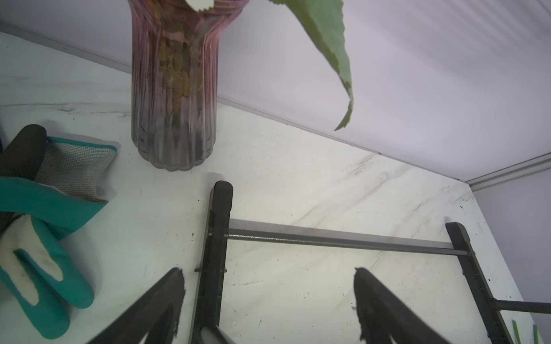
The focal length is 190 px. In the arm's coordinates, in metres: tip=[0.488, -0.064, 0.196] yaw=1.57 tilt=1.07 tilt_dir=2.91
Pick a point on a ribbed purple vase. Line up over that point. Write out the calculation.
Ribbed purple vase: at (174, 104)
Going straight down, the gripper lands at: (217, 288)
Gap right in the picture ≈ -0.077 m
Gap up in the picture ≈ 0.138 m
Picture right, in the arm's axes = (cos(yaw), sin(yaw)) = (cos(1.57), sin(1.57)) = (0.001, 1.000)
Picture up, in the arm's axes = (-sin(yaw), cos(yaw)) = (-1.000, 0.001)
Move = gap right × picture right + gap up × picture up = -0.077 × (0.001, 1.000) + 0.138 × (-1.000, 0.001) = (-0.138, -0.077) m
Target = tip + move = (0.488, -0.064) + (-0.138, -0.077) = (0.350, -0.141) m
Length of the move = √((-0.138)² + (-0.077)²) = 0.158 m
Lined up before moving (within 0.02 m)? 0.158 ≥ 0.02, so no
